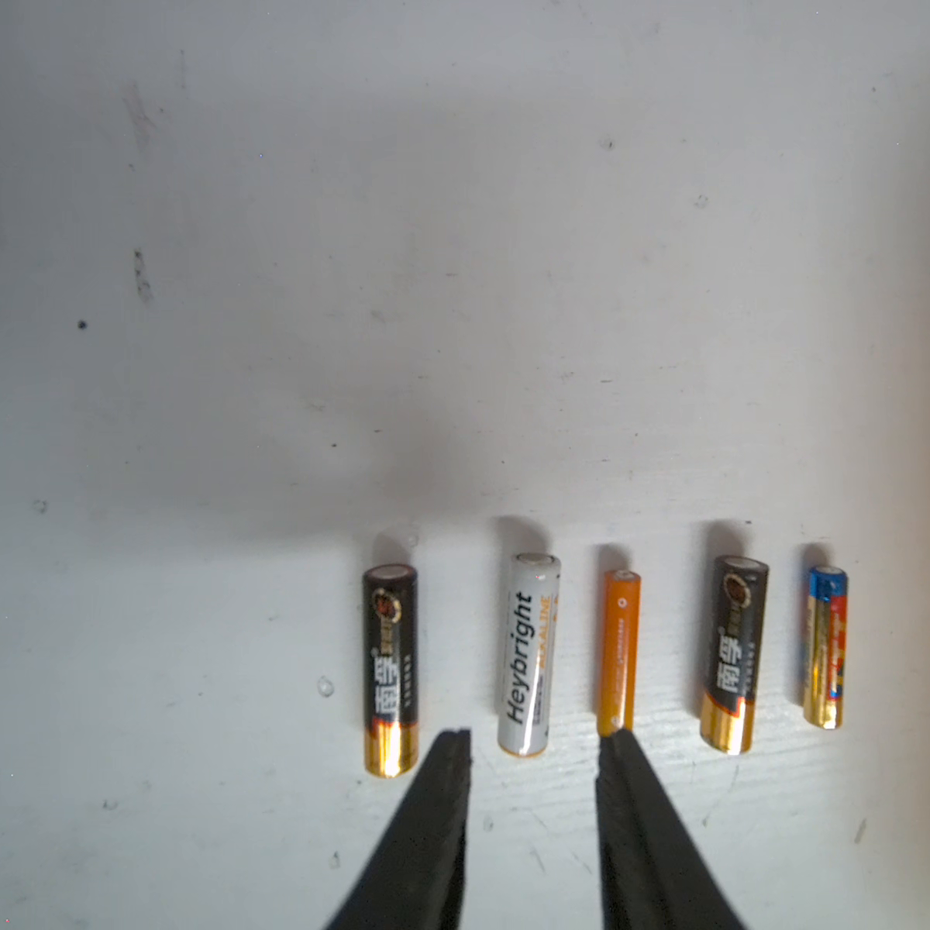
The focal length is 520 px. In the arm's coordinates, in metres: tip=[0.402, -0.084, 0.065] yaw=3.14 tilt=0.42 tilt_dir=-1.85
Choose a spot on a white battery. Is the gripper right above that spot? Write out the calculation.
White battery: pixel (528, 653)
Spot straight below the gripper: (522, 656)
Offset right in the image ~ 0.001 m
Offset up in the image ~ 0.001 m
Image right, in the arm's axes = (cos(yaw), sin(yaw)) = (cos(3.14), sin(3.14)) = (-1.000, 0.002)
Image up, in the arm's axes = (-sin(yaw), cos(yaw)) = (-0.002, -1.000)
Move = offset right * image right + offset up * image up = 0.001 * (-1.000, 0.002) + 0.001 * (-0.002, -1.000) = (-0.001, -0.001) m
Goal = tip + move = (0.402, -0.084) + (-0.001, -0.001) = (0.401, -0.085) m
Length of the move = sqrt((-0.001)**2 + (-0.001)**2) = 0.001 m
Lined up (within 0.02 m)? 0.001 < 0.02, so yes
